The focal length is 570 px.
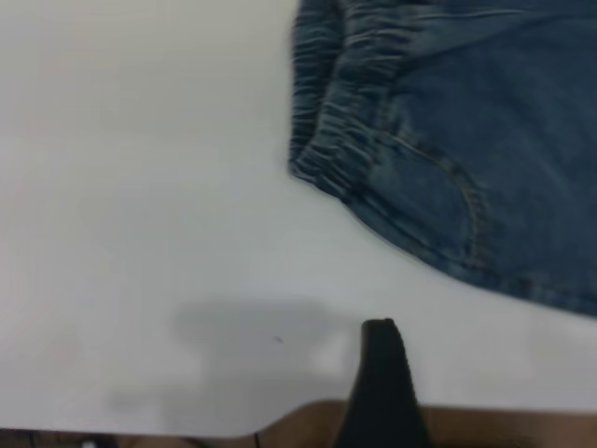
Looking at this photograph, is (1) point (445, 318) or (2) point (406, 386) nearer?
(2) point (406, 386)

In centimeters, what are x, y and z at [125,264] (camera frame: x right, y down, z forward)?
(-11.1, 2.1, 35.5)

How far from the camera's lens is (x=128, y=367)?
34.0 cm

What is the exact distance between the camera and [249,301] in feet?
1.173

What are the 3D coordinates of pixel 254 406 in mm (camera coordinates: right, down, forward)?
(-30, 105, 342)

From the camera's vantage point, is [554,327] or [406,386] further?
[554,327]

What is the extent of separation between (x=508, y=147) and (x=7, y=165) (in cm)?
32.0

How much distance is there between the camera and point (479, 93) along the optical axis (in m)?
0.376

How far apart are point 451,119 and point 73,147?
246mm

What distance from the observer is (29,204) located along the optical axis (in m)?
0.358

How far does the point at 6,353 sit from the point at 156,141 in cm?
15.6

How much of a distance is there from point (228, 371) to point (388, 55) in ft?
0.743

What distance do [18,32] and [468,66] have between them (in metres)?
0.300

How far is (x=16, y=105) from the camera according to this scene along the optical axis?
374 millimetres

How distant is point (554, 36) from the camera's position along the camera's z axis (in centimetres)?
38.7

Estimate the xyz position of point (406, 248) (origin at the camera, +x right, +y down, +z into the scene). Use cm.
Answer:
(6.6, 1.2, 37.3)

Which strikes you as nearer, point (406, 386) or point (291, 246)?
point (406, 386)

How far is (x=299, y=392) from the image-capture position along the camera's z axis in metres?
0.347

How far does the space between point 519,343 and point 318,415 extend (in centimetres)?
13.7

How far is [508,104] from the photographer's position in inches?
14.85

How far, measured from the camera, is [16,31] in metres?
0.385
